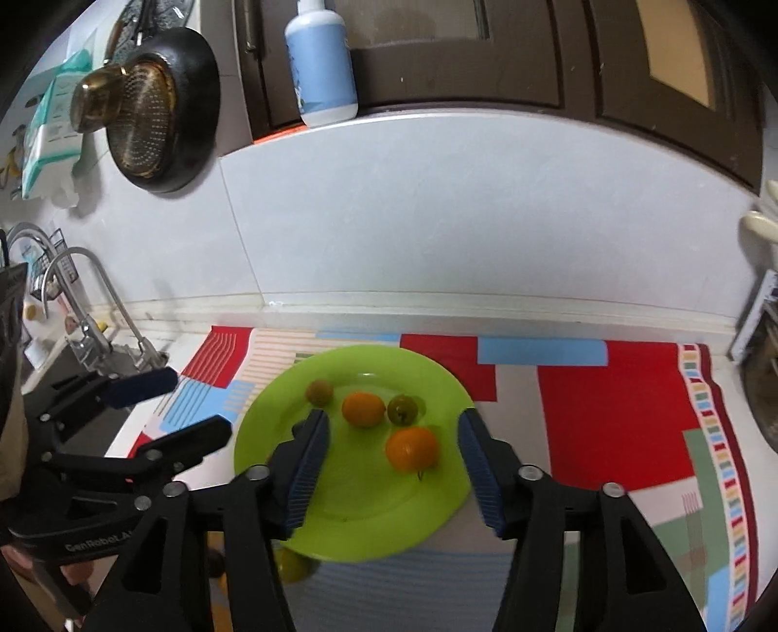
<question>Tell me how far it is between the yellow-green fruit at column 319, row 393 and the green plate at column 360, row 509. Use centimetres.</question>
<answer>12</answer>
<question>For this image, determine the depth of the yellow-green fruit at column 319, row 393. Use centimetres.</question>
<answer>27</answer>
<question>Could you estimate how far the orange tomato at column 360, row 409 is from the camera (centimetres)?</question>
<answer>25</answer>
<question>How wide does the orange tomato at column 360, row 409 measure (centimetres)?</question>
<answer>4</answer>
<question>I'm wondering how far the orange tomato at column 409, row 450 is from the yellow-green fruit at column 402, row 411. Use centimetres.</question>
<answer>4</answer>
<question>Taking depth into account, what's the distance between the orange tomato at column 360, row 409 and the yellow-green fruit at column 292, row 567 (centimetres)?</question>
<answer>14</answer>
